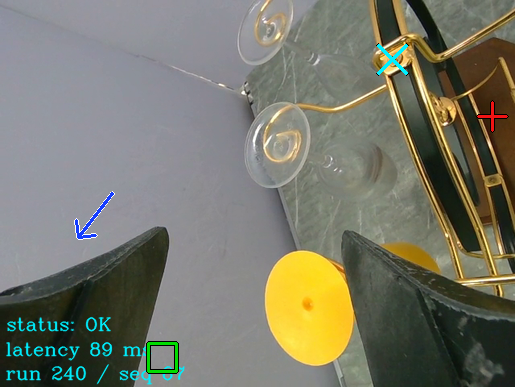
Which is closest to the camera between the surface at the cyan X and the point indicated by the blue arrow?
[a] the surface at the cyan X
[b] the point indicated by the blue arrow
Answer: a
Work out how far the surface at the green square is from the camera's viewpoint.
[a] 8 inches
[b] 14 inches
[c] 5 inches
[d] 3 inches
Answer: b
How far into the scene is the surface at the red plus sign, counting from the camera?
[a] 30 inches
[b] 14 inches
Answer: b
